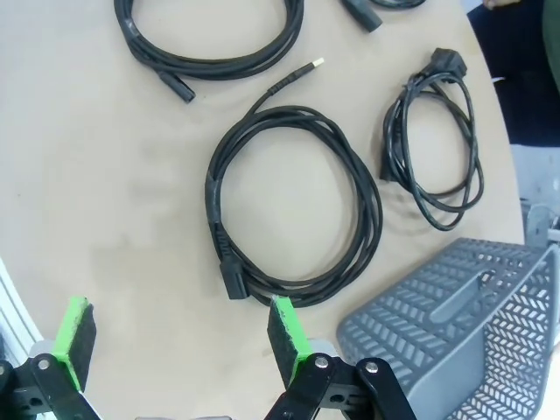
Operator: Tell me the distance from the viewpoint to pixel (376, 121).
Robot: 25cm.
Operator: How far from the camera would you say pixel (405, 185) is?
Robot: 23cm.
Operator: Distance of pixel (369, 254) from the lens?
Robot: 24cm.
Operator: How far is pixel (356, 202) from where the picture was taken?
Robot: 26cm.
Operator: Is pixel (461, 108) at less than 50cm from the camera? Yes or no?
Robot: Yes.
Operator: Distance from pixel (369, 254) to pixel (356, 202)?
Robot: 4cm.
